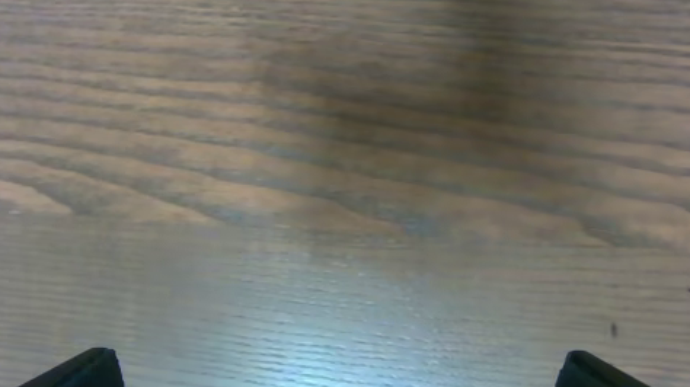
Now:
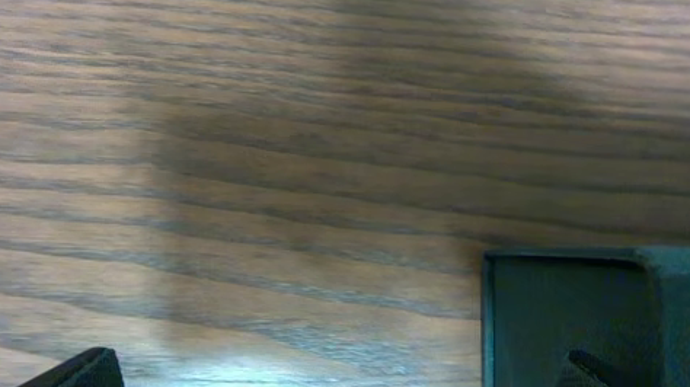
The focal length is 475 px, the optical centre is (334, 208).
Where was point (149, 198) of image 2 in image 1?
[259, 105]
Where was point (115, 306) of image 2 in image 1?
[234, 177]
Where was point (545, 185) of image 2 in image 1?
[550, 101]
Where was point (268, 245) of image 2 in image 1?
[340, 139]
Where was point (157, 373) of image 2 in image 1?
[260, 224]
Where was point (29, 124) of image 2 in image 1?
[184, 55]
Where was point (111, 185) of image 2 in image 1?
[235, 96]
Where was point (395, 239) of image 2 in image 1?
[431, 137]
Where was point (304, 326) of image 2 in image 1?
[363, 197]
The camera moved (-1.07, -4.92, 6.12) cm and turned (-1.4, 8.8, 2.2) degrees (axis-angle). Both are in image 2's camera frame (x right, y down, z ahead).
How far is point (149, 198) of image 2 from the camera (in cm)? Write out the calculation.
In image 1: (259, 105)
Lens distortion: small
With the camera's turn undone = (259, 105) rotated by (1.4, -8.8, -2.2) degrees = (177, 93)
Parallax in y = 93 - 198 = -105 px
Pixels from centre = 93 - 208 = -115 px
Depth = (focal length · move down - pixels from centre · move ahead) / parallax = (475 · (-4.92) - (-115) · 6.12) / (-105) = (-2337 - (-703.8)) / (-105) = -1633.2 / (-105) = 15.6 cm
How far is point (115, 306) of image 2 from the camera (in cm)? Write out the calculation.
In image 1: (234, 177)
Lens distortion: small
With the camera's turn undone = (234, 177) rotated by (1.4, -8.8, -2.2) degrees = (153, 169)
Parallax in y = 169 - 306 = -137 px
Pixels from centre = 169 - 208 = -39 px
Depth = (focal length · move down - pixels from centre · move ahead) / parallax = (475 · (-4.92) - (-39) · 6.12) / (-137) = (-2337 - (-238.68)) / (-137) = -2098.32 / (-137) = 15.3 cm
